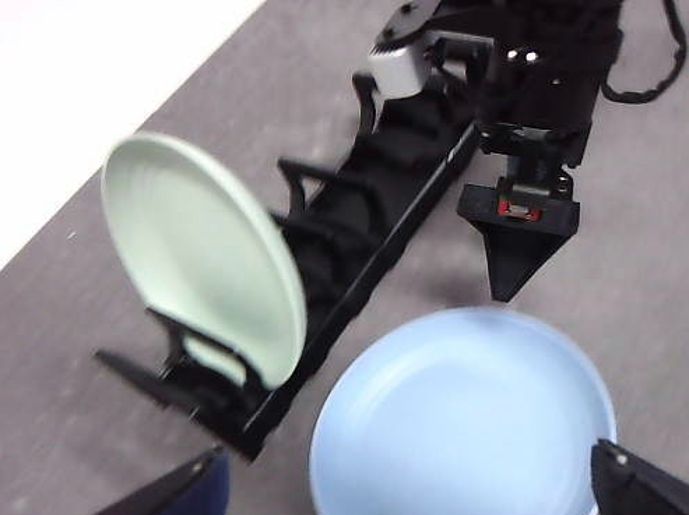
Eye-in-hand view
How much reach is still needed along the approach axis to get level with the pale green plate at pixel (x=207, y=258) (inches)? About 14.0 inches along the axis.
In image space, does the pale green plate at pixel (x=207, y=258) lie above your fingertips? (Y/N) Y.
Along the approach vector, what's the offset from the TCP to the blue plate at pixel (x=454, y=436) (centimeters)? Looks like 27.1 centimeters.
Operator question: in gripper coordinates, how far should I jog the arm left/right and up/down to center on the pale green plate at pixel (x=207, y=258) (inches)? The gripper should go 6.1 inches to the left and 1.6 inches down.
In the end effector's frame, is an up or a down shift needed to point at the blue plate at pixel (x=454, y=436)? In the gripper frame, the vertical direction toward the blue plate at pixel (x=454, y=436) is down.
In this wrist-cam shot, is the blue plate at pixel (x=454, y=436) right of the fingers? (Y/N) Y
